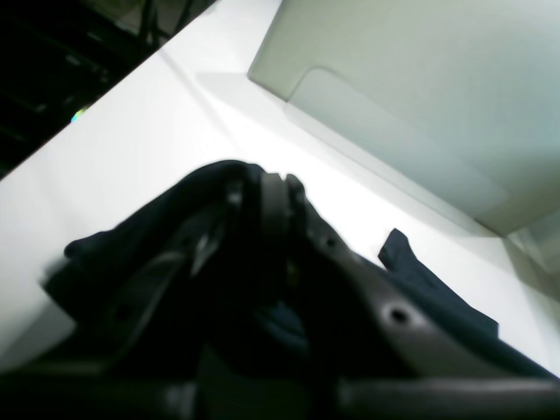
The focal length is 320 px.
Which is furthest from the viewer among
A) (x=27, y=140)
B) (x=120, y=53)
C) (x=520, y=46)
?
(x=120, y=53)

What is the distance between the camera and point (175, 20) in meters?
0.912

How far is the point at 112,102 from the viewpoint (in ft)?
1.512

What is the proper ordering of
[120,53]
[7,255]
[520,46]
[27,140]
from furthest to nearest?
1. [120,53]
2. [27,140]
3. [520,46]
4. [7,255]

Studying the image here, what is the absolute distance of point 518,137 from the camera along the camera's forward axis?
2.142 ft

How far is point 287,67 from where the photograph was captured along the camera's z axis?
2.123ft

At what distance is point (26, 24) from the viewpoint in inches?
30.73

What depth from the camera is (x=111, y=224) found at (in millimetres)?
350

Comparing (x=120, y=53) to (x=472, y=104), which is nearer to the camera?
(x=472, y=104)

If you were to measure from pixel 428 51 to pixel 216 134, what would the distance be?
1.309ft

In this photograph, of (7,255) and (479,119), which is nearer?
(7,255)

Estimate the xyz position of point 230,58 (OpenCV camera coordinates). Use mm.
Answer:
(-113, -341, 707)

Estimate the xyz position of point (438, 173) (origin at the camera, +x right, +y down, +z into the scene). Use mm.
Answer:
(359, -83, 746)

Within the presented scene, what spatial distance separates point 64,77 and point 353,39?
2.235 feet

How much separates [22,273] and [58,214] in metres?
0.073

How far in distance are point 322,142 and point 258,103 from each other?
156 mm

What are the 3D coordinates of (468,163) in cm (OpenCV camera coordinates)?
(40.6, -10.0, 71.4)

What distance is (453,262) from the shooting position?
64.7cm

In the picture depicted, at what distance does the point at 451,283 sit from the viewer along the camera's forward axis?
59.9cm

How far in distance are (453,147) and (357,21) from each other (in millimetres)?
329

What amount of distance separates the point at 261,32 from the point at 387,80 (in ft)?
1.394

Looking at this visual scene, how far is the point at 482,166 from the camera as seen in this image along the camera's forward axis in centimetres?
71.4
